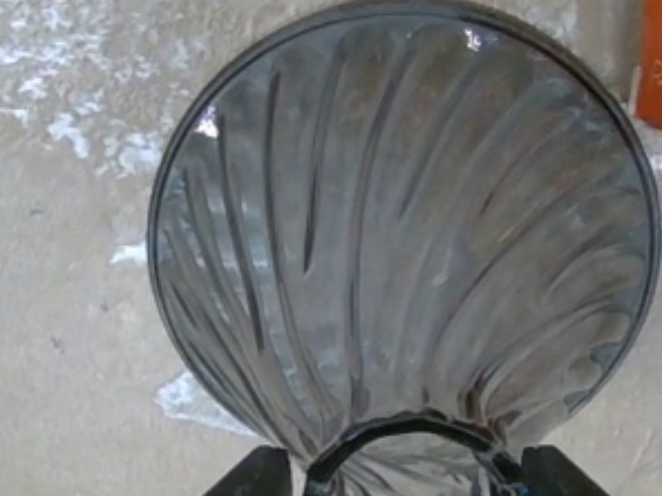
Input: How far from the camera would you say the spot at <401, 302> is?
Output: Approximately 17.5 centimeters.
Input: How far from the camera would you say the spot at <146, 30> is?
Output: Approximately 19.6 centimeters.
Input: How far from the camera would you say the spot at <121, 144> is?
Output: Approximately 20.5 centimeters.
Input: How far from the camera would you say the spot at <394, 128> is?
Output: Approximately 18.8 centimeters.
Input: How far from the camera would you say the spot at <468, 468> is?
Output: Approximately 13.5 centimeters.
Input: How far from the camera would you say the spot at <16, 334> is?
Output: Approximately 22.3 centimeters.
